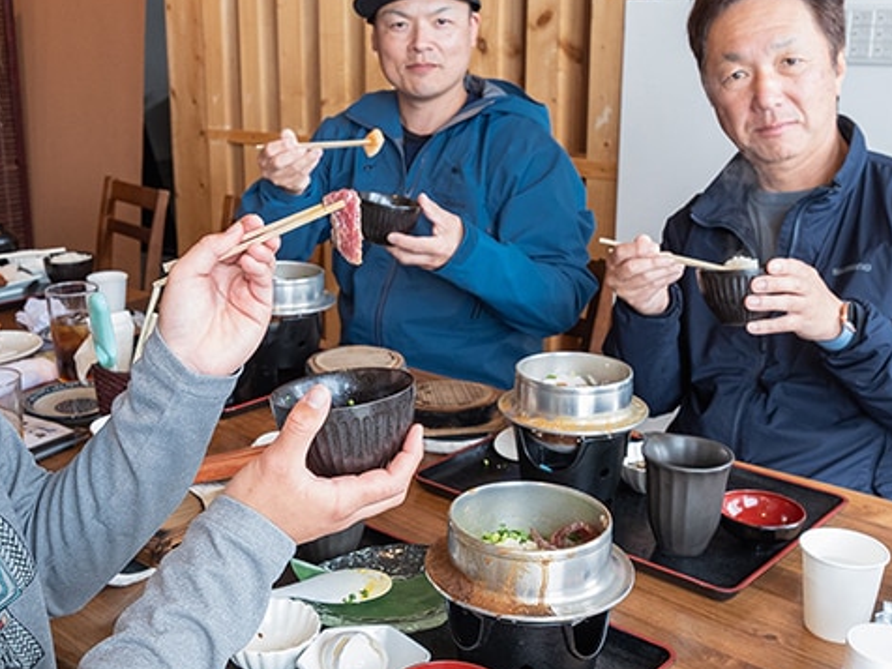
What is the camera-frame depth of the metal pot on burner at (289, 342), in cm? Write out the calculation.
Opposite edges: (311, 263), (264, 398)
Physical size across the view ~ 25.6 cm
Size in the image = sqrt((311 - 264)**2 + (398 - 263)**2) = 143 px
Focal length ~ 1020 px
Distance = focal length * physical size / size in the image = 1020 * 25.6 / 143 = 182.6 cm
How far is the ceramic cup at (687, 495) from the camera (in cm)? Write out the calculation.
Opposite edges: (687, 435), (687, 558)
Physical size across the view ~ 14.5 cm
Size in the image = 558 - 435 = 123 px
Distance = focal length * physical size / size in the image = 1020 * 14.5 / 123 = 120.2 cm
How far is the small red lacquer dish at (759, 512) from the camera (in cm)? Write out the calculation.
Opposite edges: (721, 510), (806, 521)
Physical size across the view ~ 10.9 cm
Size in the image = sqrt((806 - 721)**2 + (521 - 510)**2) = 86 px
Distance = focal length * physical size / size in the image = 1020 * 10.9 / 86 = 129.3 cm
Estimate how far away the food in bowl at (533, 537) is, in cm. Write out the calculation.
Opposite edges: (481, 540), (601, 532)
Physical size across the view ~ 12.1 cm
Size in the image = sqrt((601 - 481)**2 + (540 - 532)**2) = 120 px
Distance = focal length * physical size / size in the image = 1020 * 12.1 / 120 = 102.8 cm
